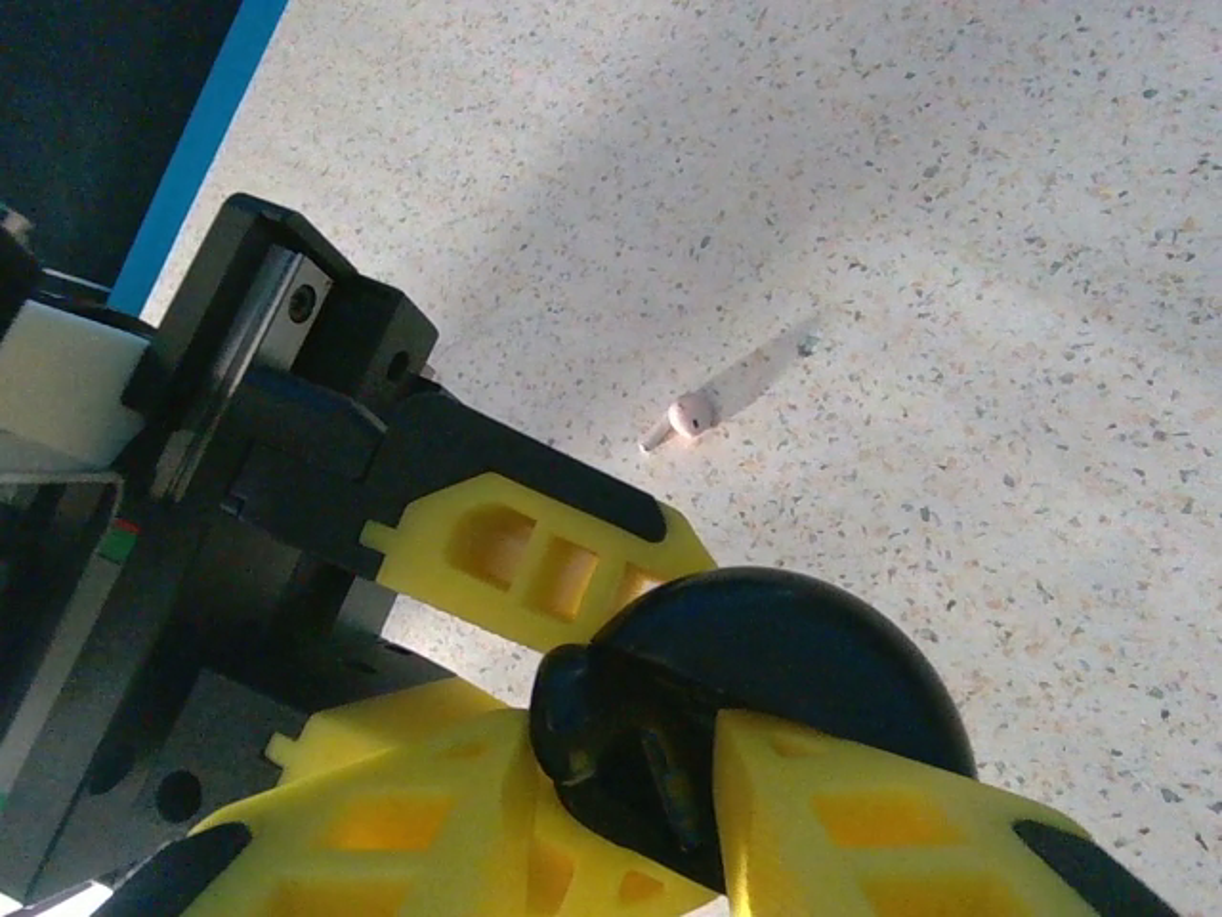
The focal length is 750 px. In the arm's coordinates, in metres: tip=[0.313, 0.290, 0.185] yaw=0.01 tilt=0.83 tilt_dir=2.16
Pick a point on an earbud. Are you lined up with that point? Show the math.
Earbud: at (690, 419)
Where the gripper would land if lowered vertically: (625, 744)
Error right in the picture ≈ -0.066 m, after correcting for the viewing angle (in raw pixels, the point is right of the landing spot)
Error up in the picture ≈ 0.090 m
Picture right, in the arm's axes = (cos(yaw), sin(yaw)) = (cos(0.01), sin(0.01)) = (1.000, 0.010)
Picture up, in the arm's axes = (-sin(yaw), cos(yaw)) = (-0.010, 1.000)
Move = error right · picture right + error up · picture up = -0.066 · (1.000, 0.010) + 0.090 · (-0.010, 1.000) = (-0.067, 0.089) m
Target = tip + move = (0.313, 0.290) + (-0.067, 0.089) = (0.246, 0.379) m
Length of the move = √((-0.067)² + 0.089²) = 0.111 m
Lined up (within 0.02 m)? 0.111 ≥ 0.02, so no
